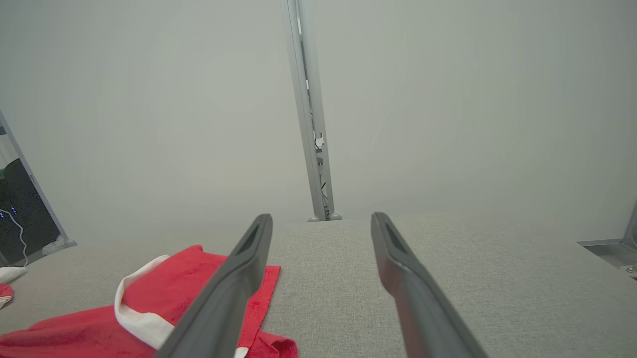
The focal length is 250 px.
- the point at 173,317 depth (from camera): 23 cm
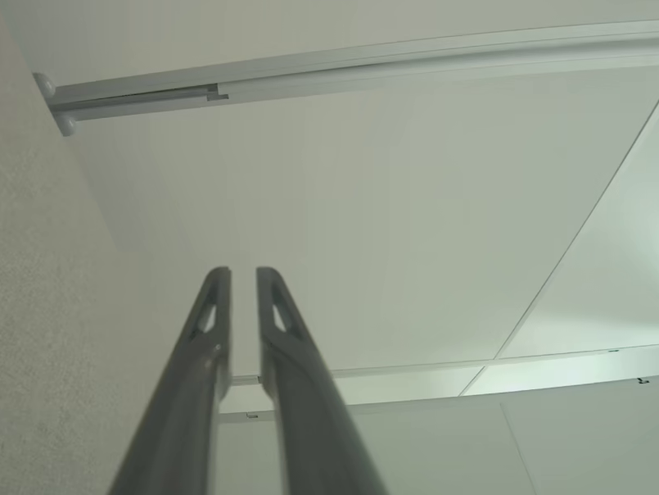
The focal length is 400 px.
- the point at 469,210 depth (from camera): 86 cm
